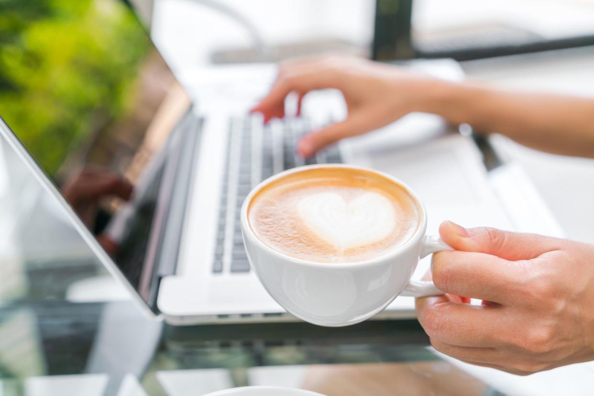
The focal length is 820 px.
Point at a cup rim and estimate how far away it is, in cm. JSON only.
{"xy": [335, 265], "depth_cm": 39.2}
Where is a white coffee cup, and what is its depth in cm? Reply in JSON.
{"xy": [341, 280], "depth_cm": 39.6}
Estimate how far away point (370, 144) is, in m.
0.672
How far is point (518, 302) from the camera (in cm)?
41.1
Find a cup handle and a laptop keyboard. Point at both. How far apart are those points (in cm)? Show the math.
Cup handle: at (426, 284), depth ≈ 43.4 cm
Laptop keyboard: at (250, 170), depth ≈ 62.8 cm
Difference across the image ≈ 12.3 cm
Depth difference = 62.8 - 43.4 = 19.4 cm
Distance = √(difference across the image² + depth difference²) = √(12.3² + 19.4²) = 23.0 cm
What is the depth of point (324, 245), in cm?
42.3
